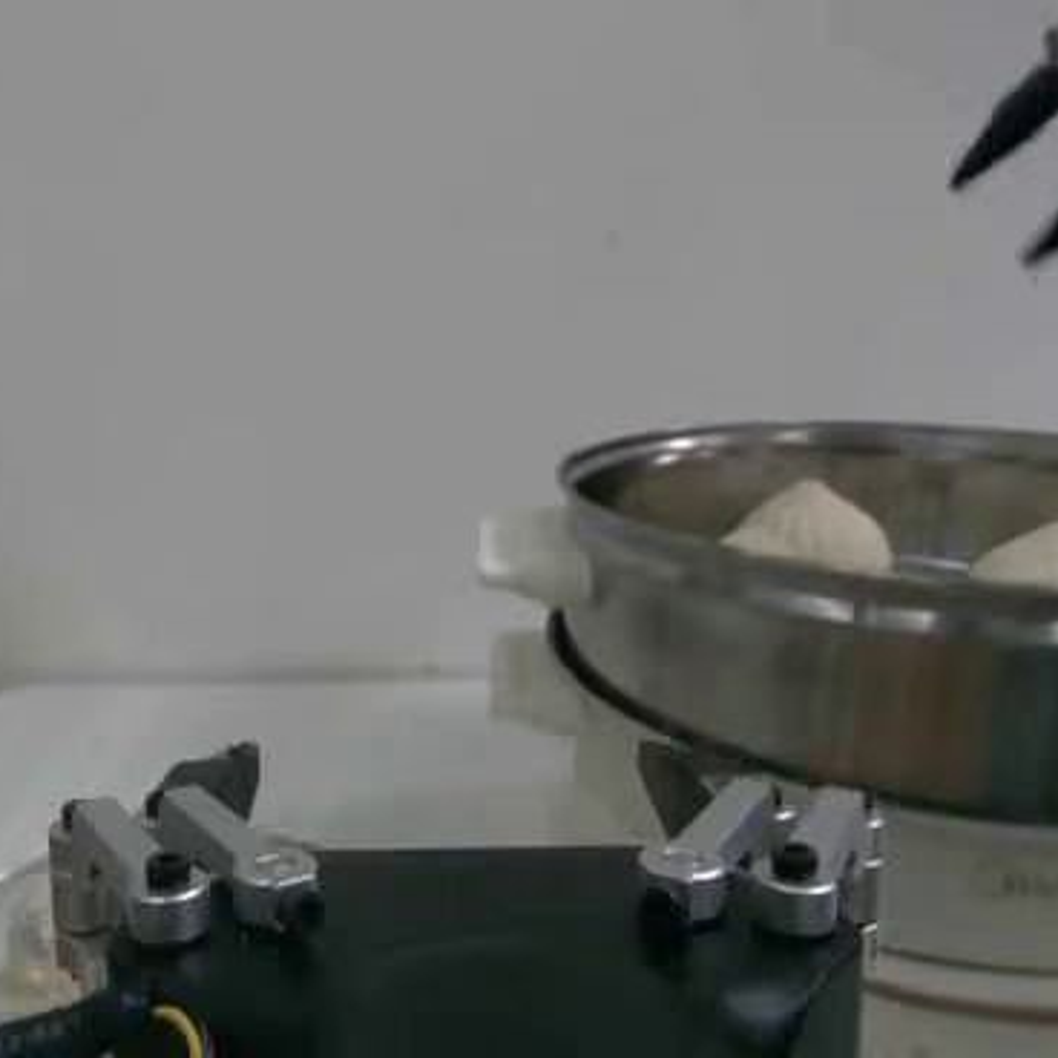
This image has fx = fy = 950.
[request] 6 cm of clearance, enough for the handle located at (530, 559)? Reply YES or NO.
[reply] YES
[request] Work out how far the handle located at (530, 559) is from the camera's viewpoint. (in centimeters)
[reply] 38.2
